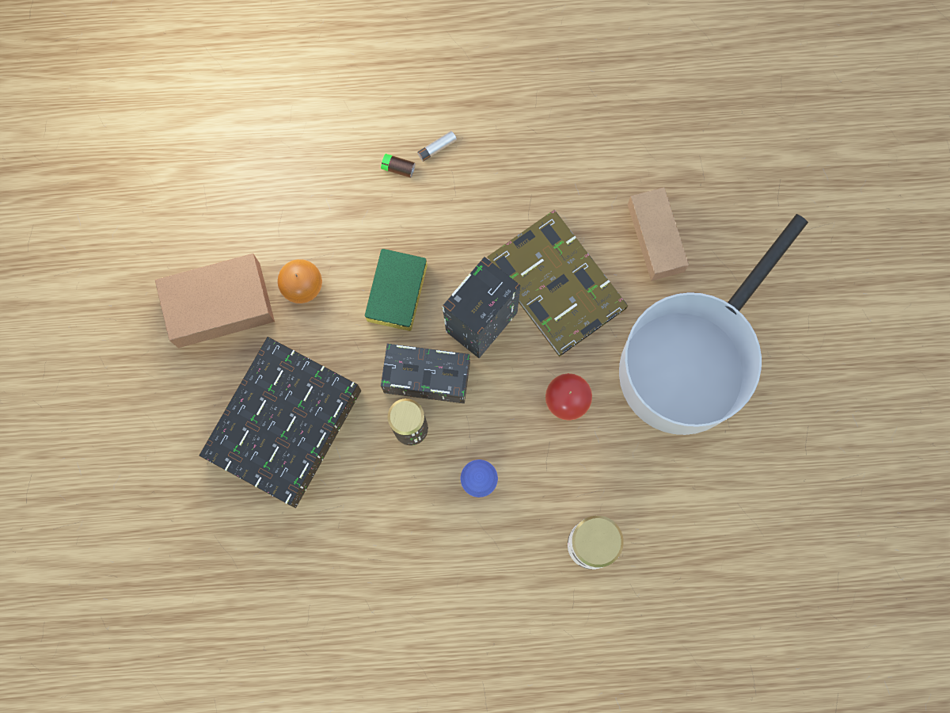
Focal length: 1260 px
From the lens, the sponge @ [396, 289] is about six feet away.
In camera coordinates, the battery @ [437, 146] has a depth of seven feet.
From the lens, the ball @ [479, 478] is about six feet away.
